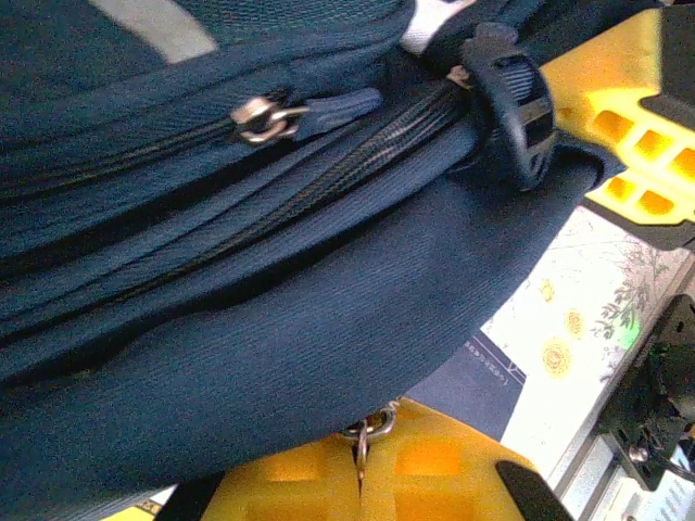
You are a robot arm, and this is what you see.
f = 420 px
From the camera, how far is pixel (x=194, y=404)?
approx. 6.3 cm
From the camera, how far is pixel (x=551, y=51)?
approx. 14.5 cm
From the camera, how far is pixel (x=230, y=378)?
approx. 6.4 cm
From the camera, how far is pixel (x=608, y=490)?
approx. 32.7 cm
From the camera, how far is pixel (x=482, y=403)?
approx. 28.3 cm
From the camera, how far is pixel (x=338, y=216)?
approx. 8.3 cm
